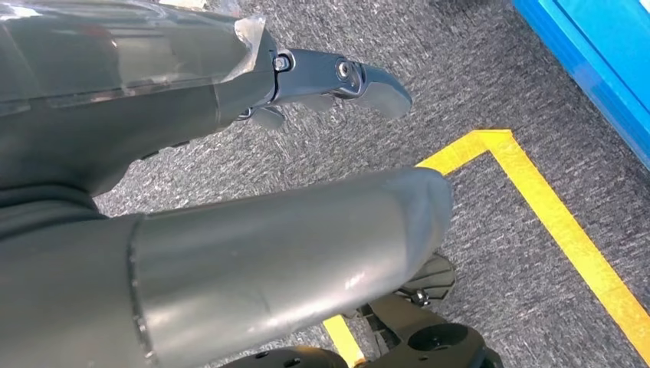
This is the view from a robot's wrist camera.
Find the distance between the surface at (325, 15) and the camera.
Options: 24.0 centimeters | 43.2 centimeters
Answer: 24.0 centimeters
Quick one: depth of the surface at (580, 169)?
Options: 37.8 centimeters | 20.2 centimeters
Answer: 20.2 centimeters
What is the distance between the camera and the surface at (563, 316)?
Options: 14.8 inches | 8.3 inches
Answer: 8.3 inches
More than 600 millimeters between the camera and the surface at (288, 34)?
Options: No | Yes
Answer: No
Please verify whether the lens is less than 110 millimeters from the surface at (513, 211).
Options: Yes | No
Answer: No
